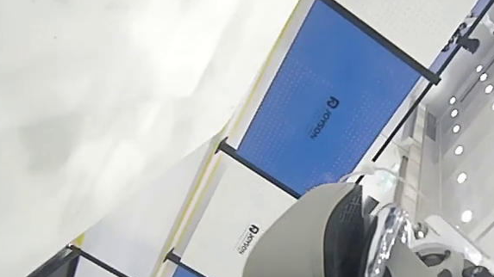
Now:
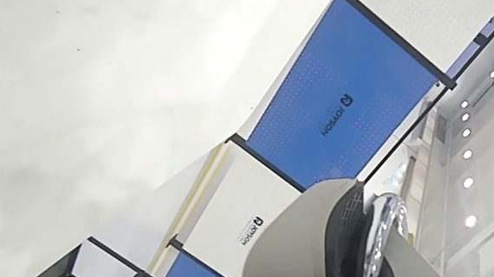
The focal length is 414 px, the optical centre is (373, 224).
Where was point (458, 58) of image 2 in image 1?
[440, 54]
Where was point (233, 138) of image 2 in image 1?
[222, 148]
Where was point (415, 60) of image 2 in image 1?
[398, 59]
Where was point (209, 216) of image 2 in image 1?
[204, 227]
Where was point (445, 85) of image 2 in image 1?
[429, 81]
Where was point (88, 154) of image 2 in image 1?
[72, 145]
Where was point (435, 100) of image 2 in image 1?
[421, 96]
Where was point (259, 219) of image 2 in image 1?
[254, 227]
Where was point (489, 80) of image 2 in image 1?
[475, 74]
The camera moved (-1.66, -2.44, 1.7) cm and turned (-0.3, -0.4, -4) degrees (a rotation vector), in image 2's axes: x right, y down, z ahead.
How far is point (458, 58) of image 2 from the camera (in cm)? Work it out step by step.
Same point in image 1: (440, 54)
Lens distortion: small
With the camera's turn undone = (440, 54) rotated by (0.3, 0.4, 4) degrees = (455, 56)
Parallax in x = 455 - 458 = -3 px, too small to triangulate
Depth ≈ 284.1 cm
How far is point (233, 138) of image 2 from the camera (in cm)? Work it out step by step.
Same point in image 1: (222, 148)
Lens distortion: small
With the camera's turn undone = (222, 148) rotated by (0.3, 0.4, 4) degrees = (231, 136)
Parallax in x = 231 - 233 = -2 px, too small to triangulate
Depth ≈ 368.8 cm
